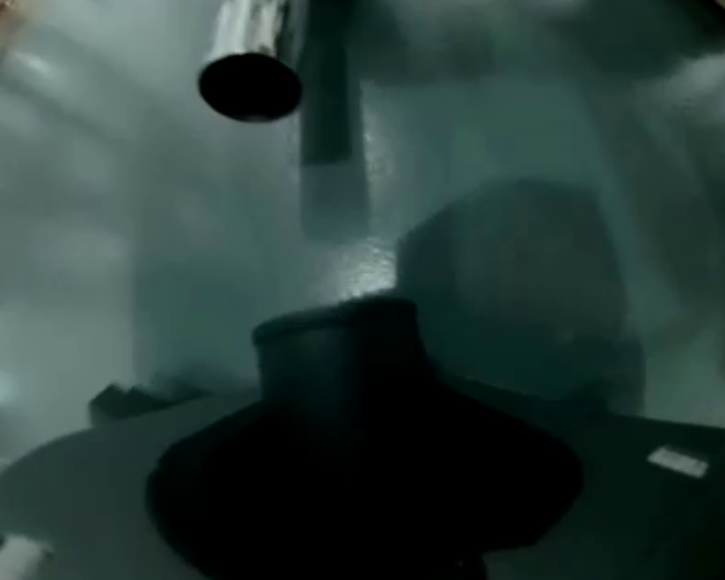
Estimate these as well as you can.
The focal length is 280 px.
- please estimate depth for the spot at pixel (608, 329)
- about 10.6 cm
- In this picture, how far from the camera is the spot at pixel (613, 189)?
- about 10.2 cm
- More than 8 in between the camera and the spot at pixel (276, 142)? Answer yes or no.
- no
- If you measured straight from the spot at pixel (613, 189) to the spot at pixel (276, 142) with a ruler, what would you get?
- about 17.5 cm
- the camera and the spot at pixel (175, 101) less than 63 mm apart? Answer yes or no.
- no
